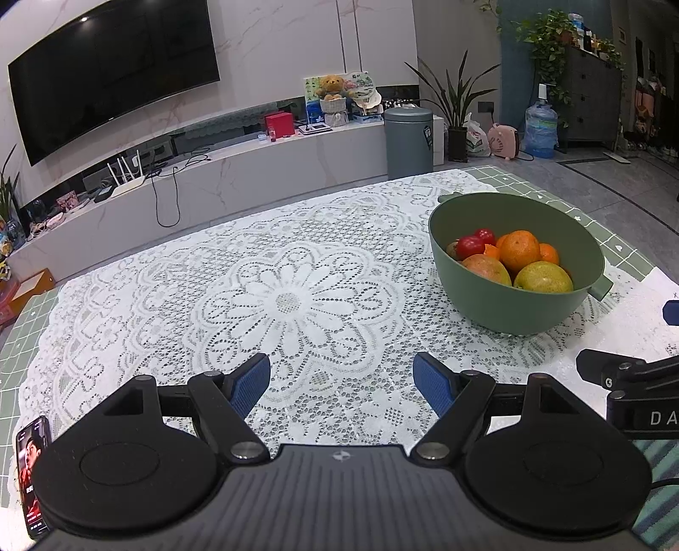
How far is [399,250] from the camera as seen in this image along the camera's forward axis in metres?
0.424

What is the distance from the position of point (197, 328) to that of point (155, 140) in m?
1.612

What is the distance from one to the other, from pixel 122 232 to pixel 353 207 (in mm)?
1455

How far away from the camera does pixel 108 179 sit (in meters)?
1.384

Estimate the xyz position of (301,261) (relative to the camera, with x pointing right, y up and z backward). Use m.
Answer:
(-0.052, 0.028, -0.434)

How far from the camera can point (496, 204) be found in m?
0.365

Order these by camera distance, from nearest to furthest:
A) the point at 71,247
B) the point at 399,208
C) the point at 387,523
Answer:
the point at 387,523, the point at 399,208, the point at 71,247

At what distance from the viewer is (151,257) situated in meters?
0.506

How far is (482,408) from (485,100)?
259.1 centimetres

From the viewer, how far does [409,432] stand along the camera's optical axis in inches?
9.09

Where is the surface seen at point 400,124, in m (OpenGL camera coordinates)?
(0.294, 0.766, -1.388)

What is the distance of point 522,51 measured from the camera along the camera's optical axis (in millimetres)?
1704

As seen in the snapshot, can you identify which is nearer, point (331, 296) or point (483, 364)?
point (483, 364)

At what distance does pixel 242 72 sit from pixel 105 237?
1.160m

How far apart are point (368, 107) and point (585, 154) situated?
2123mm

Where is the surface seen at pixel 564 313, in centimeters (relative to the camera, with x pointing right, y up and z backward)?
(20.3, -2.8, -23.4)

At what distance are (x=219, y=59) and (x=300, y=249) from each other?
152.1 cm

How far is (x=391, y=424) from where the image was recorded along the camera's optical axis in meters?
0.239

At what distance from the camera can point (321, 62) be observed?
4.878ft

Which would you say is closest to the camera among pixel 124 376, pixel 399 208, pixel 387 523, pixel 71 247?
pixel 387 523

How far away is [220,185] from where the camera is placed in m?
1.470

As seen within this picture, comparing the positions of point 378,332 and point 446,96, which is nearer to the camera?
point 378,332

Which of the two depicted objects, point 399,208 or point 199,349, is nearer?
point 199,349
